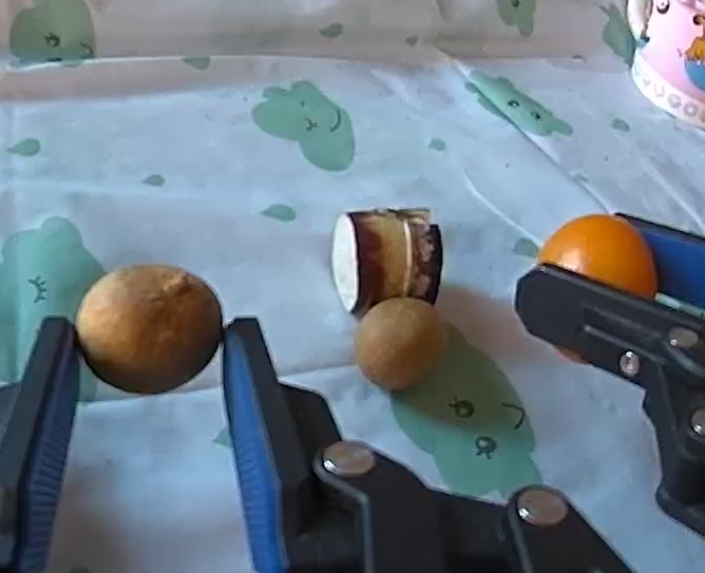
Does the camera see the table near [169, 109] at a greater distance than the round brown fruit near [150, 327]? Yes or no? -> yes
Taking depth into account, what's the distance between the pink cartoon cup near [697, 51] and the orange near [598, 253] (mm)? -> It's about 287 millimeters.
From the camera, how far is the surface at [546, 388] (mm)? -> Roughly 204 millimeters from the viewpoint.
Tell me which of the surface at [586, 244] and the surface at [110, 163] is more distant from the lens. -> The surface at [110, 163] is farther.
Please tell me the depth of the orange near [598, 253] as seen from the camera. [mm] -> Maybe 159 millimeters.
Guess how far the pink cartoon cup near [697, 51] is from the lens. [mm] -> Approximately 355 millimeters.
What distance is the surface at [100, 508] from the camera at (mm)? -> Roughly 142 millimeters.
